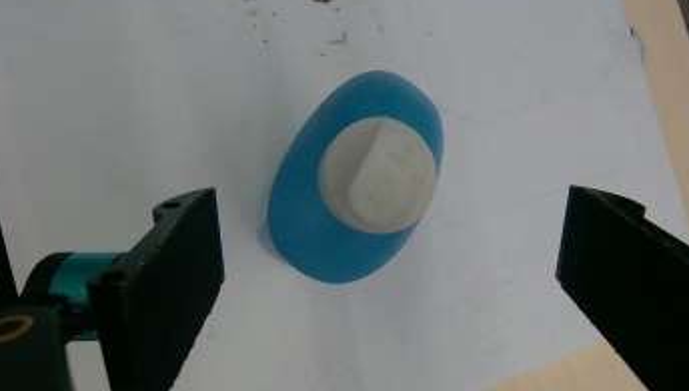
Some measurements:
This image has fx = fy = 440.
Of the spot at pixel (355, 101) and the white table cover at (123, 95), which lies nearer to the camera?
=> spot at pixel (355, 101)
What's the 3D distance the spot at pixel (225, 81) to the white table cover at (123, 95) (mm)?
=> 66
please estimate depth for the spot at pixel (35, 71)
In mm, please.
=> 273
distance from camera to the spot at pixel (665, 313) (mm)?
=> 72
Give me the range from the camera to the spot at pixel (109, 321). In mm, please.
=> 65
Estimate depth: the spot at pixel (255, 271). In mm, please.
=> 293
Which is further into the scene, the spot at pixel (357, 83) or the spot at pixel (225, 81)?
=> spot at pixel (225, 81)
